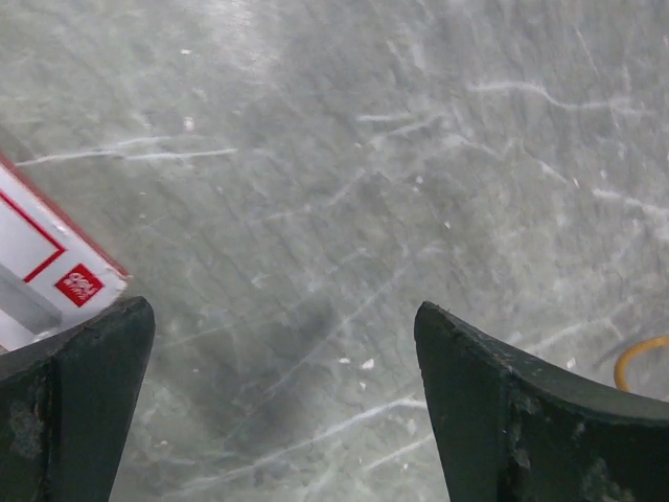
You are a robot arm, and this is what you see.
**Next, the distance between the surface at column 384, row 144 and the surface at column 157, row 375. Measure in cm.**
Straight line: 12.2 cm.

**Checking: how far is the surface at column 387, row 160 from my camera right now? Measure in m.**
I'd say 0.182 m.

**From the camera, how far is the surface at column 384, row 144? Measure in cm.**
The surface at column 384, row 144 sits about 18.0 cm away.

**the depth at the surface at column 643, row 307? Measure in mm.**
Depth: 296 mm.

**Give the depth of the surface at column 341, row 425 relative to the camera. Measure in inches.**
Roughly 8.0 in from the viewpoint.

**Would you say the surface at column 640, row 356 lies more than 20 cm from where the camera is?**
yes

